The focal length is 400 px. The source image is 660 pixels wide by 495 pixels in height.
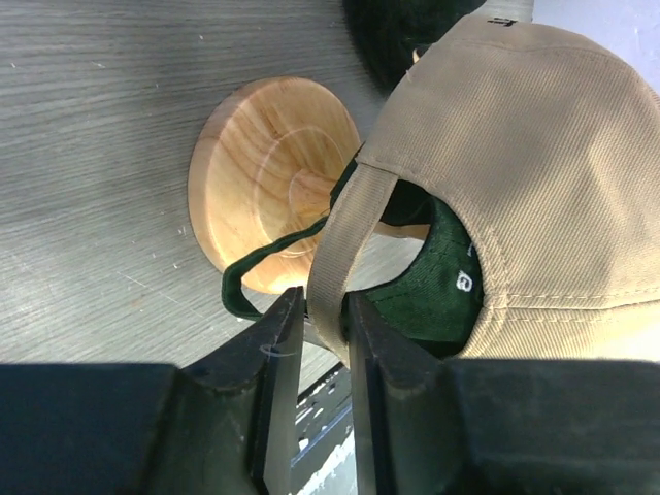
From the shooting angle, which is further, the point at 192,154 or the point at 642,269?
the point at 192,154

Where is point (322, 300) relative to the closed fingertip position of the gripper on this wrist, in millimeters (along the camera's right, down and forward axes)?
(-1, 2, -2)

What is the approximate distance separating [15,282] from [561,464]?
0.233 m

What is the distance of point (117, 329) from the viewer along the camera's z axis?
234 mm

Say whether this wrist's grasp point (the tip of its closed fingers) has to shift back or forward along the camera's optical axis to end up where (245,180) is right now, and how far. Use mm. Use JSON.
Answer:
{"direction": "forward", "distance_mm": 101}

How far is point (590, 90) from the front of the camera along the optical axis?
13.4 centimetres

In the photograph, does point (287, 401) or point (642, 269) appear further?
point (642, 269)

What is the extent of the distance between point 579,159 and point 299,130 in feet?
0.604

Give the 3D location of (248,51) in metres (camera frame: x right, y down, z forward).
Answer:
(-0.053, -0.127, 0.257)

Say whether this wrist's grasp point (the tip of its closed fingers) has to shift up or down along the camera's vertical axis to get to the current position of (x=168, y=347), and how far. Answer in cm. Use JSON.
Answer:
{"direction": "down", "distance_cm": 4.7}

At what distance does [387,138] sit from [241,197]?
0.129 meters

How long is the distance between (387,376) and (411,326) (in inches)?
2.89

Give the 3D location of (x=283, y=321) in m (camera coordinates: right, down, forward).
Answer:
(-0.012, 0.019, 0.106)

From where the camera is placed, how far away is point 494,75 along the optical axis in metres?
0.146

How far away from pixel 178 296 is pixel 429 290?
18.1 centimetres

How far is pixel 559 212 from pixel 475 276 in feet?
0.106

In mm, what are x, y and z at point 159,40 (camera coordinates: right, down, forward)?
(-92, -112, 215)

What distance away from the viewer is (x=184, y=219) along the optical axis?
0.824 ft

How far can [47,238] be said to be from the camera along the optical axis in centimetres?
19.7

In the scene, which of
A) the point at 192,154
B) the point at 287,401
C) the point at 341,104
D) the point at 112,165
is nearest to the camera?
the point at 287,401

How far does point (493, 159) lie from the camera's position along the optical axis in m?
0.133

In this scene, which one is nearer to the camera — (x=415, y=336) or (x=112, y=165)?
(x=415, y=336)

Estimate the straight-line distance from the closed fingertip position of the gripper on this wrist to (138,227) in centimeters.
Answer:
13.8

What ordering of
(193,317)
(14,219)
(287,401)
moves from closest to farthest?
(287,401)
(14,219)
(193,317)

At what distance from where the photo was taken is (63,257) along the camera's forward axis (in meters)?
0.205

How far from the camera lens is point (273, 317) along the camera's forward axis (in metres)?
0.110

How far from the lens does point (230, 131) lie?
238 mm
